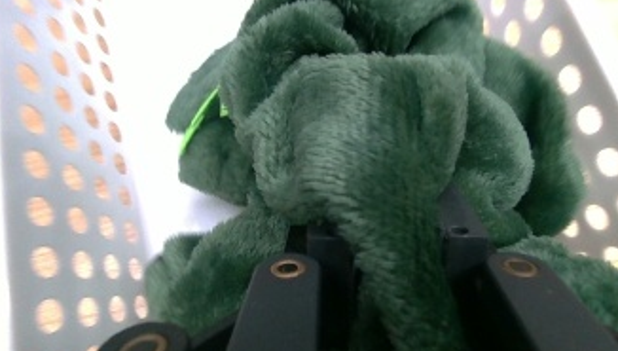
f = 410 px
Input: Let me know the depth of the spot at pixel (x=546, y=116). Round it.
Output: It's about 10 cm away.
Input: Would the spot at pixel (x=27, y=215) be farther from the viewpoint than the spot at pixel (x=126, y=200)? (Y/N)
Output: N.
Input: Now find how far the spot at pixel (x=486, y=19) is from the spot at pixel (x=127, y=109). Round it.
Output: About 16 cm, straight-line.
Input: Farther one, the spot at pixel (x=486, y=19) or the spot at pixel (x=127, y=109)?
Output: Looks like the spot at pixel (x=127, y=109).
